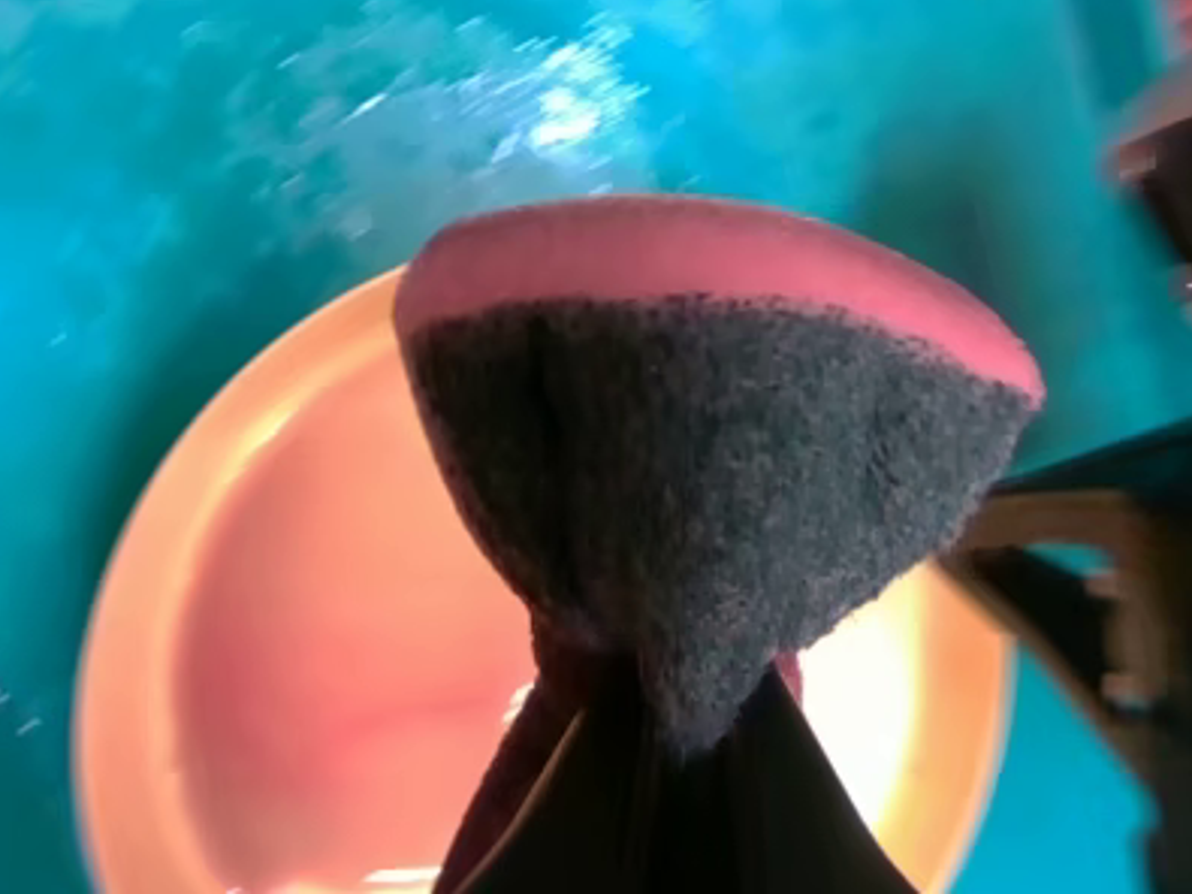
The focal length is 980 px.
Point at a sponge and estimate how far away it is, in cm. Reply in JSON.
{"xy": [728, 400], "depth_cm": 7.7}
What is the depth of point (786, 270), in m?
0.081
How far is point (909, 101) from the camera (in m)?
0.235
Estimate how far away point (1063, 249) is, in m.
0.250
